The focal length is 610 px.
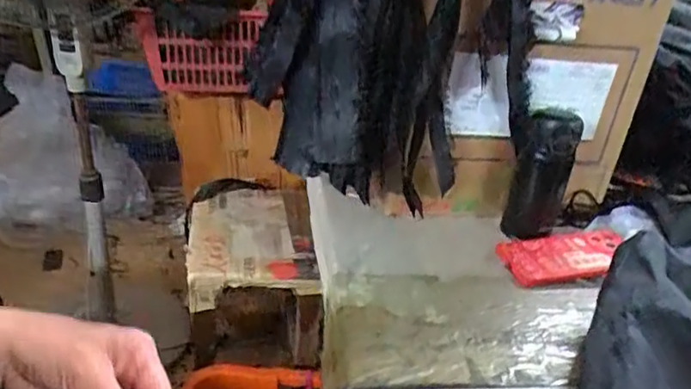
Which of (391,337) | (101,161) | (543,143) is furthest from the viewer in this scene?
(101,161)

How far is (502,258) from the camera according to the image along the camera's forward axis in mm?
712

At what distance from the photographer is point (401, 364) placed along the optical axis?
1.810 feet

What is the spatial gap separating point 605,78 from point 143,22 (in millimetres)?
790

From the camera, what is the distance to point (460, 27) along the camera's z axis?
2.126 feet

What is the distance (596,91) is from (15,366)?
650mm

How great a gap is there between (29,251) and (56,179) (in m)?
0.220

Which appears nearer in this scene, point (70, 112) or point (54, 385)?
point (54, 385)

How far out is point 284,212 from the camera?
1232mm

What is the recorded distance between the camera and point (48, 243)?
1.742m

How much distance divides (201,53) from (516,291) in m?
0.677

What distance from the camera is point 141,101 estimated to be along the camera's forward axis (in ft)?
5.854

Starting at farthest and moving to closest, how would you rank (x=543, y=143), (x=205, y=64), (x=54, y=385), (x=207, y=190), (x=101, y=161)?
1. (x=101, y=161)
2. (x=207, y=190)
3. (x=205, y=64)
4. (x=543, y=143)
5. (x=54, y=385)

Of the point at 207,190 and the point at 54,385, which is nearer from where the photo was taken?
the point at 54,385

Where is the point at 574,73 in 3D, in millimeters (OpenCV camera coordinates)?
(264, -139, 707)

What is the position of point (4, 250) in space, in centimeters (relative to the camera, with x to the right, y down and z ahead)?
(-94.0, 15.5, 169.2)

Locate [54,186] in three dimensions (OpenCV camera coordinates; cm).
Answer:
(-84.0, -2.4, 177.1)

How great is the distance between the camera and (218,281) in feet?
3.414

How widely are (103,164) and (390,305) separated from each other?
1.325m

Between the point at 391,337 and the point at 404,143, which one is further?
the point at 404,143

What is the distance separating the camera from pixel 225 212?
118.3 centimetres

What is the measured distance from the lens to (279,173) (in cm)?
137.3

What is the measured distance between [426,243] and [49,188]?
4.638 ft
